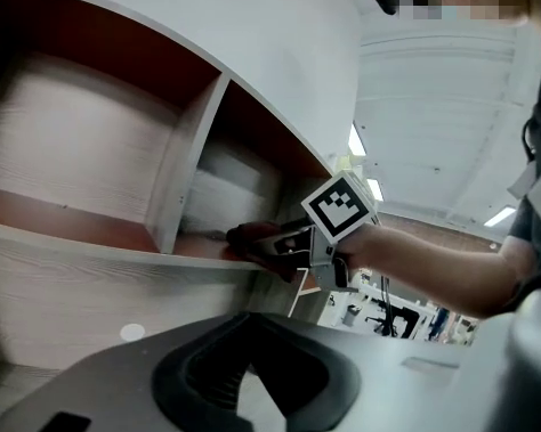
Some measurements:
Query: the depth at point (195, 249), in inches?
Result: About 8.3 inches from the camera.
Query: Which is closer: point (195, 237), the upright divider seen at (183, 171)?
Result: The upright divider seen at (183, 171), I think.
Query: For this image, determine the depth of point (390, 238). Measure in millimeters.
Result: Its depth is about 204 millimeters.
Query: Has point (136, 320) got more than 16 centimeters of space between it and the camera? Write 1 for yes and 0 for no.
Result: 1
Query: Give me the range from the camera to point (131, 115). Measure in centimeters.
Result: The camera is 18.9 centimeters from point (131, 115).
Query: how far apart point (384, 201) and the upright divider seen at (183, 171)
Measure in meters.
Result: approx 5.273 meters
